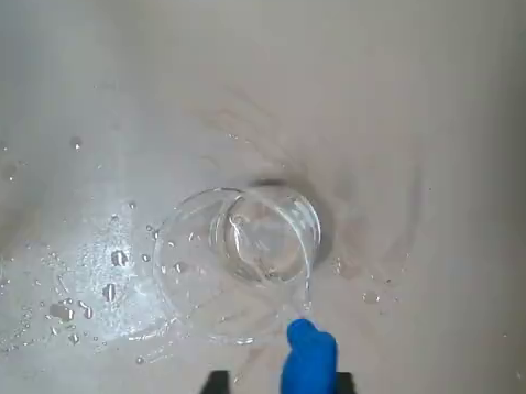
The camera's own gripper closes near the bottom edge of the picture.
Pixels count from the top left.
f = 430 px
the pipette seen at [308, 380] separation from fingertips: 0.02 m
